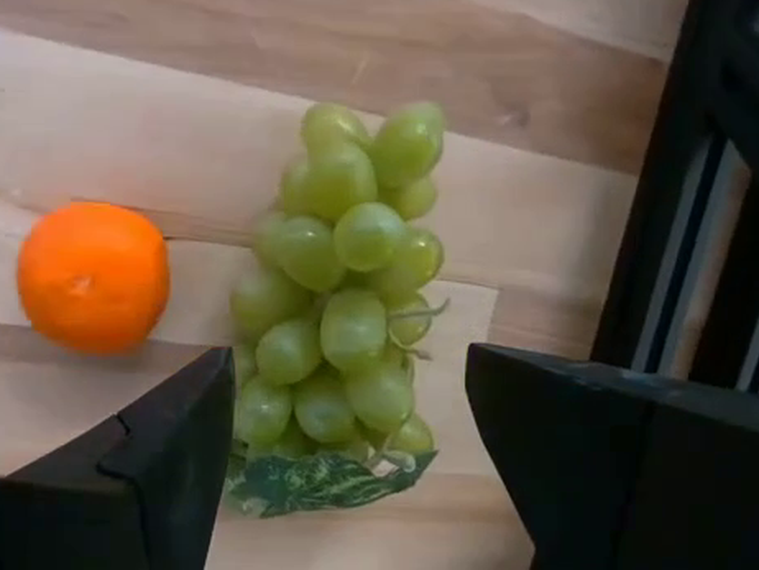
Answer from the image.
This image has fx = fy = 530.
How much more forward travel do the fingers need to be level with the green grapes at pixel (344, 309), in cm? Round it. 4 centimetres
